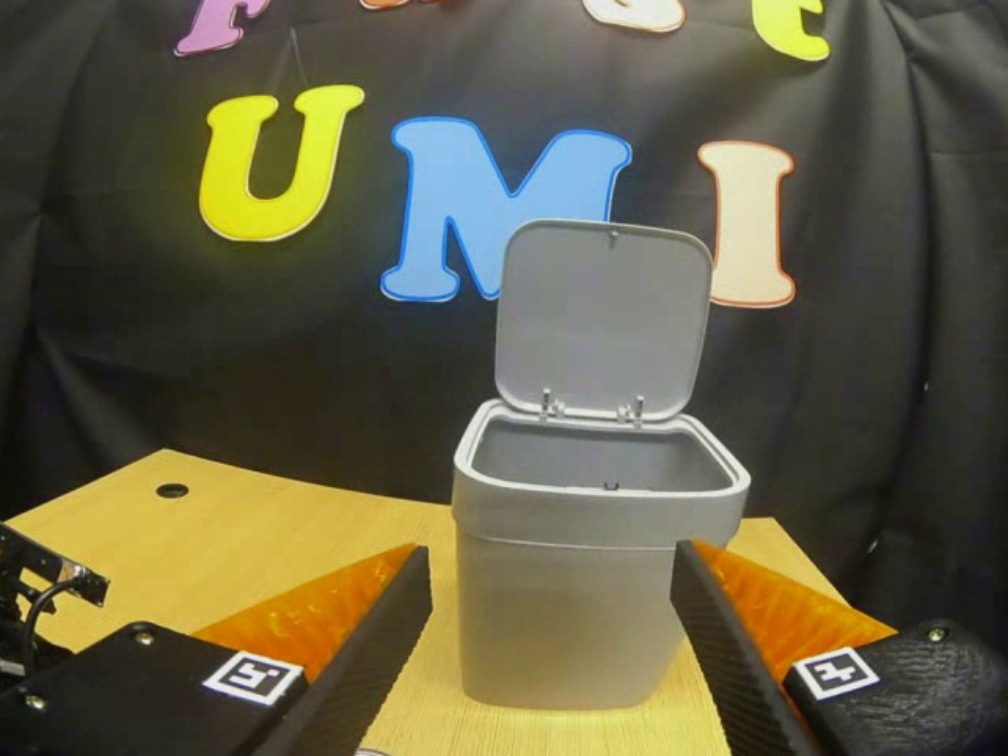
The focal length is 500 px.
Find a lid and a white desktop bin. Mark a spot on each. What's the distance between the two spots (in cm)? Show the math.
Lid: pixel (605, 294), depth ≈ 45.3 cm
White desktop bin: pixel (598, 475), depth ≈ 49.0 cm
Gap across the image ≈ 20.2 cm
Depth gap = 49.0 - 45.3 = 3.7 cm
Total distance = √(gap across the image² + depth gap²) = √(20.2² + 3.7²) = 20.5 cm
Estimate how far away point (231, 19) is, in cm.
59.8
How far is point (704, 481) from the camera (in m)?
0.399
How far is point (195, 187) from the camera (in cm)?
64.2
